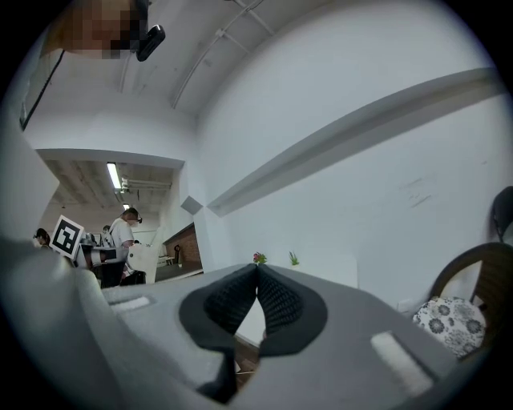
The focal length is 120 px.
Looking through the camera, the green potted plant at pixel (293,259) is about 731 mm away.
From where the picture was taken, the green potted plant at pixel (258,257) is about 893 mm away.
